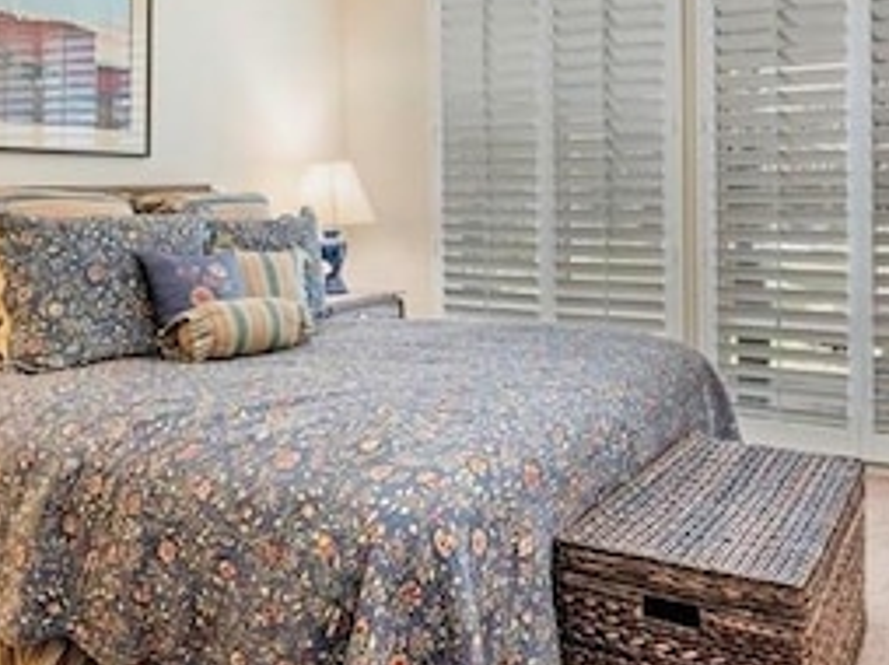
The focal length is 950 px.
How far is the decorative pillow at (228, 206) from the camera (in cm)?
332.4
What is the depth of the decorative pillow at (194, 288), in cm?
255.7
